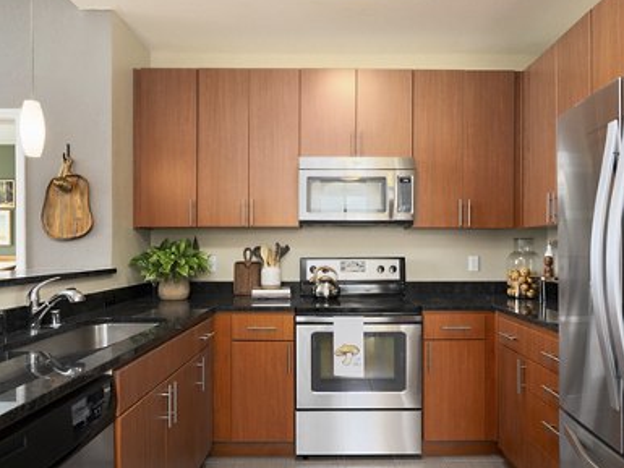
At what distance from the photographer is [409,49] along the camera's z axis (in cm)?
347

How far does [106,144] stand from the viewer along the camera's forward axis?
3012 mm

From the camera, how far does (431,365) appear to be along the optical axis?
9.80 feet

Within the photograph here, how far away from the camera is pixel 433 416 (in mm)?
2973

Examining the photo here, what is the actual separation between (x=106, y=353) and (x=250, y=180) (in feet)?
6.07

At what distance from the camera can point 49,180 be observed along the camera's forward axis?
3016mm

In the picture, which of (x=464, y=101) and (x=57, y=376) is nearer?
(x=57, y=376)

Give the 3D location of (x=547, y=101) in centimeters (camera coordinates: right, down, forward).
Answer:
(132, -74, 287)

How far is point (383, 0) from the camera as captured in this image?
9.23 ft

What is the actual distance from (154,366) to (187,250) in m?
1.42

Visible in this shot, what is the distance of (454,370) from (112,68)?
8.70ft

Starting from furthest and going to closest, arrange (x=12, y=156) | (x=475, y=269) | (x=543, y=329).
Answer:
(x=12, y=156), (x=475, y=269), (x=543, y=329)

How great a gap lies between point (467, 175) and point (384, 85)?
792 millimetres

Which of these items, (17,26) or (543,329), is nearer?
(543,329)

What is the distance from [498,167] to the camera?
10.9 ft

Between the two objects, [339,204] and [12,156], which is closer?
[339,204]

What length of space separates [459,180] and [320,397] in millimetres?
1627

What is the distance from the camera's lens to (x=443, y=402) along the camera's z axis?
2.98 metres

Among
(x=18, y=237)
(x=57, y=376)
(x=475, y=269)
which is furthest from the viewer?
(x=475, y=269)

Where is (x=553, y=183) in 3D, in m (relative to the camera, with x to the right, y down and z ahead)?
(1.31, -0.27, 2.75)

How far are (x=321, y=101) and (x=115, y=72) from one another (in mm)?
1238

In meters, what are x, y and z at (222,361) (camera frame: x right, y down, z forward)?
(-0.52, 0.76, 3.03)

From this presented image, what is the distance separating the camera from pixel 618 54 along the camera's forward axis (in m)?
2.07
